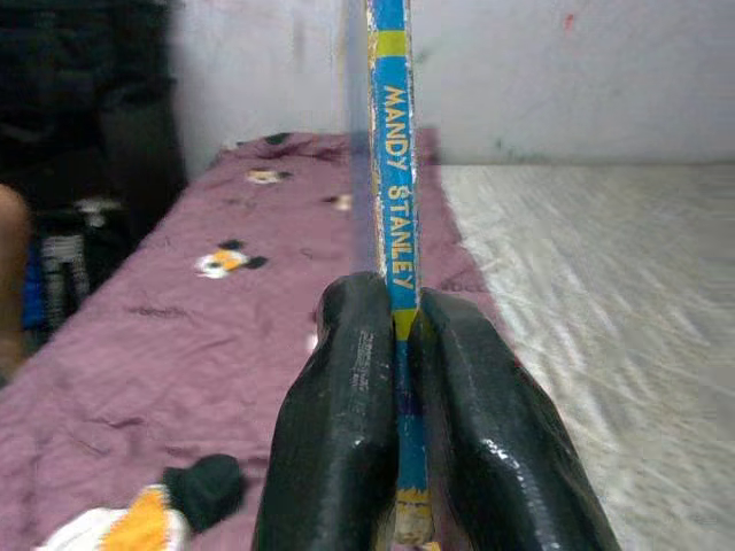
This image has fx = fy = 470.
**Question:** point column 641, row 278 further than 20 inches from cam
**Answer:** yes

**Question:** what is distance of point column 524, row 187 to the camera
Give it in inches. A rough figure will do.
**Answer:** It's roughly 49 inches from the lens.

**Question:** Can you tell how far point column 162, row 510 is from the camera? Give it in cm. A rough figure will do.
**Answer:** That's 44 centimeters.

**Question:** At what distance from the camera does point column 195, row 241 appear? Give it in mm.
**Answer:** It's about 952 millimeters away.

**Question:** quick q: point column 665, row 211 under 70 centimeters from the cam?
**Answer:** no

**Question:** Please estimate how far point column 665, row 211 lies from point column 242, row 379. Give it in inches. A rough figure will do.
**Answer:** Estimated: 41 inches.

